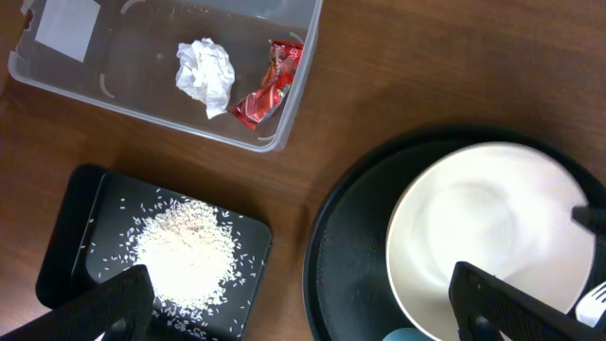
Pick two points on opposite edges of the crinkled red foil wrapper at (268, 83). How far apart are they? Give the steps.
Physical size ≈ 11.4 cm
Opposite edges: (244, 122), (295, 42)
Size in pixels = √((295 - 244)² + (122 - 42)²) = 95 px
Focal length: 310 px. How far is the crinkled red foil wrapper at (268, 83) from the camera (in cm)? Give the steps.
Distance = focal length · physical size / size in pixels = 310 · 11.4 / 95 = 37.2 cm
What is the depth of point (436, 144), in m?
0.37
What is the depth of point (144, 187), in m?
0.40
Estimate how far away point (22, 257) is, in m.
0.42
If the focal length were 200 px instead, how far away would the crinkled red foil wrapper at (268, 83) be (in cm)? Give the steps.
Distance = focal length · physical size / size in pixels = 200 · 11.4 / 95 = 24.0 cm
